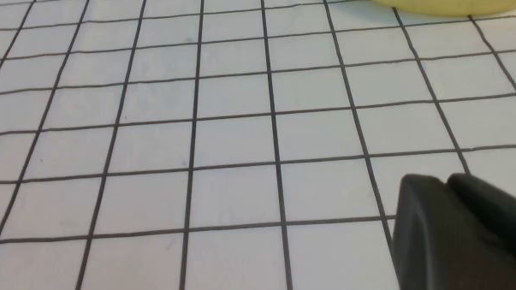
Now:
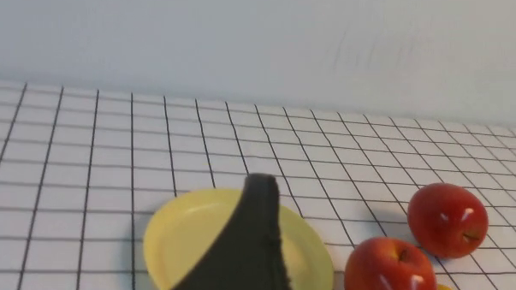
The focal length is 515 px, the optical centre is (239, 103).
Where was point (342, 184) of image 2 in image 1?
out of view
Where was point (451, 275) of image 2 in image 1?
out of view
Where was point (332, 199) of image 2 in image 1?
out of view
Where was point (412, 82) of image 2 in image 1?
out of view
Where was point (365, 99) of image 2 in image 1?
out of view
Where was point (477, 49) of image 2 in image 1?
out of view
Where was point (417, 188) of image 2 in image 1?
out of view
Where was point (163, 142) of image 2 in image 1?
out of view
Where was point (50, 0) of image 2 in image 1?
out of view
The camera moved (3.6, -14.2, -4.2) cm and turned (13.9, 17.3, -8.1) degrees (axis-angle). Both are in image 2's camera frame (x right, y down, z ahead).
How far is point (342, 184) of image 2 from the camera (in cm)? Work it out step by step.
In image 1: out of view, so can't triangulate
Depth by eye ≈ 63.9 cm
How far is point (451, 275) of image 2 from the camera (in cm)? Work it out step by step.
In image 1: out of view, so can't triangulate
Depth by eye ≈ 53.0 cm
